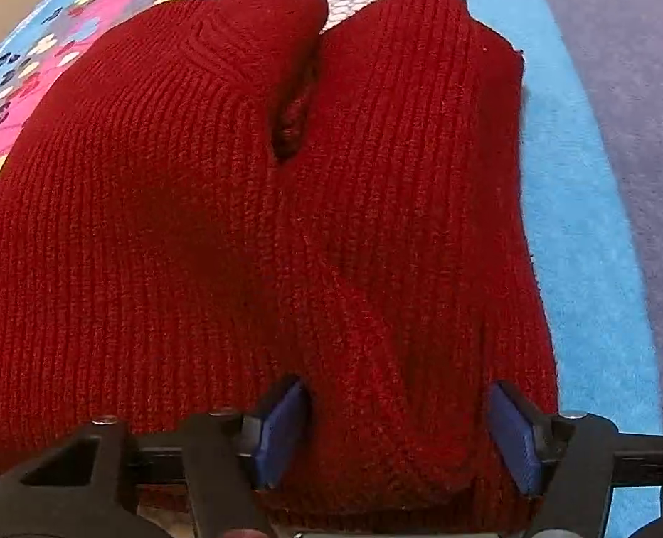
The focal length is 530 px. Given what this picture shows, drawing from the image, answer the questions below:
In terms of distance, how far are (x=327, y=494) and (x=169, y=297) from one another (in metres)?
0.071

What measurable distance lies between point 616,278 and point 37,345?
225 millimetres

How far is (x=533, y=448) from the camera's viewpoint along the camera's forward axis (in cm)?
8.5

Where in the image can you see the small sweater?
(236, 229)

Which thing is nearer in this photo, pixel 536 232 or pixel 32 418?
pixel 32 418

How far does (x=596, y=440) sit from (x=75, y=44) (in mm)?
767

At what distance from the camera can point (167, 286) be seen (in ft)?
0.503

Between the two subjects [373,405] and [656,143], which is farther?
[656,143]

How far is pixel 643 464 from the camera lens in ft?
0.247

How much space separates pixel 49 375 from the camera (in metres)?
0.147

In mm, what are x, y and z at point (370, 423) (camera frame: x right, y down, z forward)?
(9, 35, 119)

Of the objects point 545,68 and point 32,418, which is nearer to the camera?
point 32,418

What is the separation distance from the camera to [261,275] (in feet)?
0.450

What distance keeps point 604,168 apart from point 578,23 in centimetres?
16.2

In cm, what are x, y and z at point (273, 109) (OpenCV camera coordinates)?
(-2.1, -5.5, 18.1)

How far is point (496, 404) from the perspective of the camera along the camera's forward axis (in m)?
0.114

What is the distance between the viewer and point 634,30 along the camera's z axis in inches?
12.32

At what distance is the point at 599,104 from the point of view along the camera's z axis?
0.897ft
